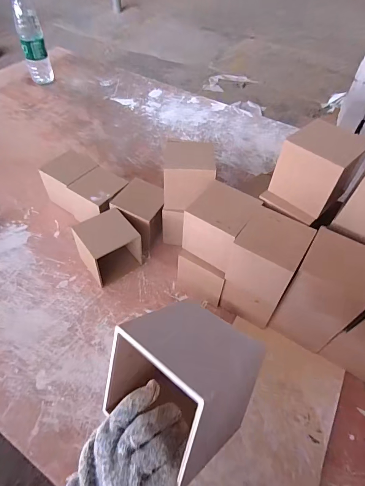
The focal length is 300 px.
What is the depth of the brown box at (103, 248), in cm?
68.9
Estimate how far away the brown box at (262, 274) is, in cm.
59.6
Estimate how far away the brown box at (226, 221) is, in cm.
59.6
